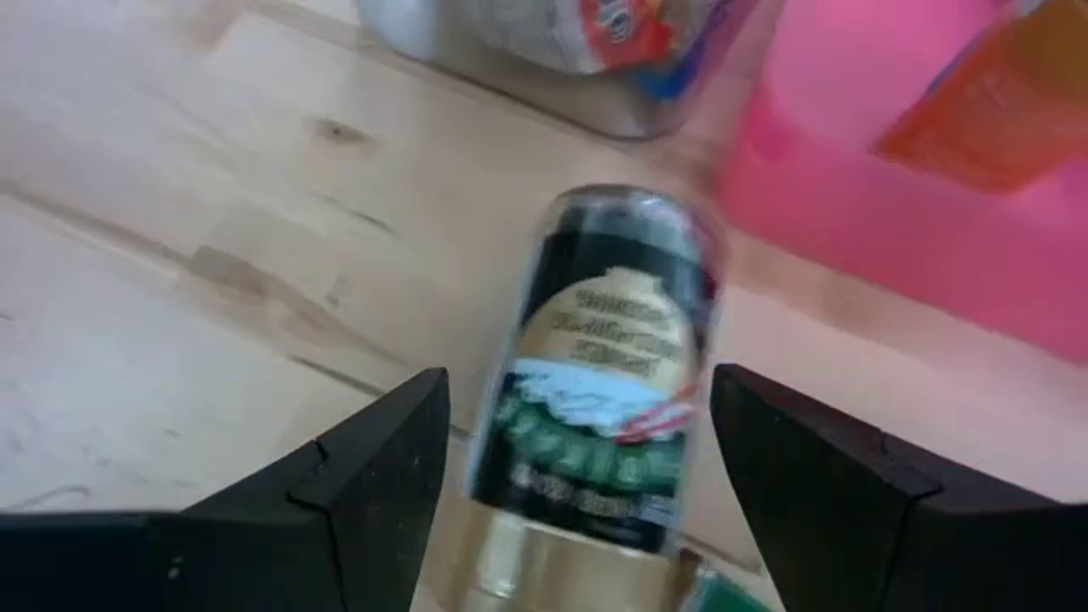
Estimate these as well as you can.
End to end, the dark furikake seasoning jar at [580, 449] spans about 0.089 m.
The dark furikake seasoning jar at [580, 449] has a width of 0.049 m.
